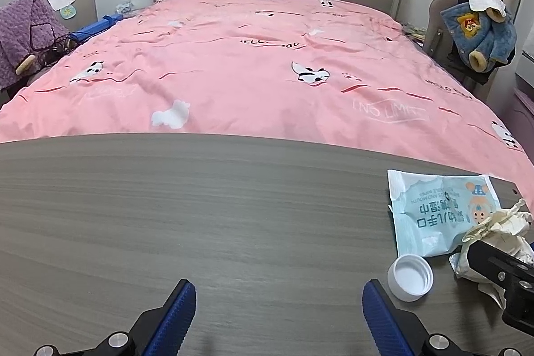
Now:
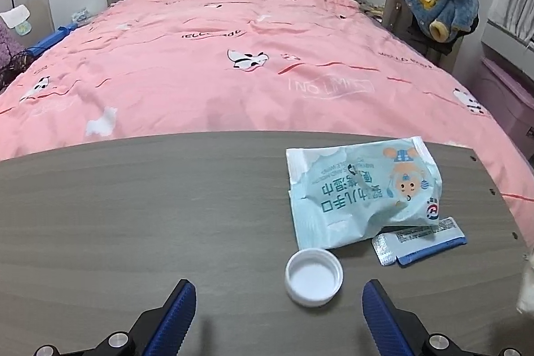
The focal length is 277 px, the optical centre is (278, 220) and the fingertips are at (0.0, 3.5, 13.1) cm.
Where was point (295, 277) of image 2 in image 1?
[398, 275]
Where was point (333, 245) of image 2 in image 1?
[425, 254]
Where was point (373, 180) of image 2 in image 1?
[458, 206]
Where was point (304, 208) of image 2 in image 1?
[404, 221]
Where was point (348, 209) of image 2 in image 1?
[439, 227]
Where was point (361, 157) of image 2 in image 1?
[451, 187]
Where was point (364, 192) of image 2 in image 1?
[452, 215]
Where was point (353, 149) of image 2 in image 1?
[446, 179]
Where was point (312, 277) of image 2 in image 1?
[409, 278]
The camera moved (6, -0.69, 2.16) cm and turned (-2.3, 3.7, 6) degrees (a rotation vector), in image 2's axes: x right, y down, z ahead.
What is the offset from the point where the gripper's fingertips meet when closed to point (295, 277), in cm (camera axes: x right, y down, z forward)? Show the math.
Match in image 1: (398, 275)
Lens distortion: too large to triangulate
Depth by eye ≈ 14.1 cm
Right of the camera = (x - centre x) · depth / focal length = (295 - 278) · 14.1 / 277 = 0.9 cm
Down from the camera = (y - centre y) · depth / focal length = (277 - 220) · 14.1 / 277 = 2.9 cm
Offset = (right, down, depth) - fingertips = (0.9, 2.9, 14.1) - (0.0, 3.5, 13.1) = (0.9, -0.6, 1.0) cm
Between the fingers? maybe
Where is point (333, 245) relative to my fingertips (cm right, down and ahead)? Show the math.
Match in image 1: (425, 254)
Lens distortion: too large to triangulate
Depth by eye ≈ 15.3 cm
Right of the camera = (x - centre x) · depth / focal length = (333 - 278) · 15.3 / 277 = 3.0 cm
Down from the camera = (y - centre y) · depth / focal length = (245 - 220) · 15.3 / 277 = 1.4 cm
Offset = (right, down, depth) - fingertips = (3.0, 1.4, 15.3) - (0.0, 3.5, 13.1) = (3.0, -2.1, 2.2) cm
Between the fingers? no
